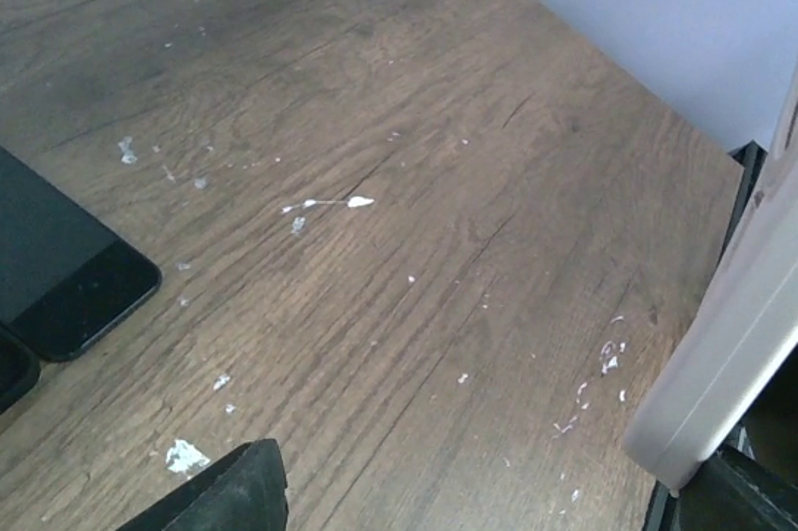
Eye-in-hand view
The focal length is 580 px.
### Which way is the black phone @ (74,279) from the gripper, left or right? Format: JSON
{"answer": "left"}

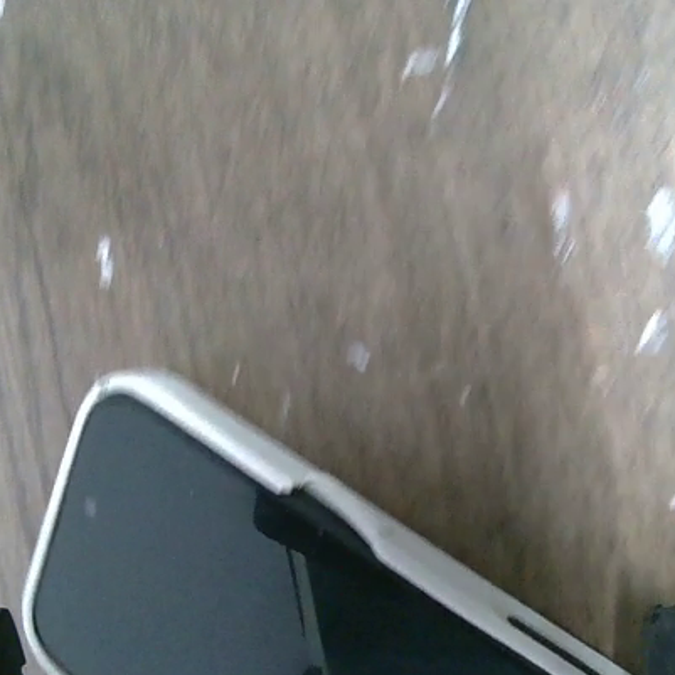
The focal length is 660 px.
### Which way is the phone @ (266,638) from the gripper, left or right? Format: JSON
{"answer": "left"}

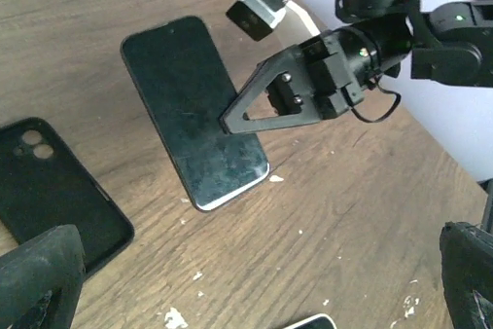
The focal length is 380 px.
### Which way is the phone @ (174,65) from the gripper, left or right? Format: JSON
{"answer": "left"}

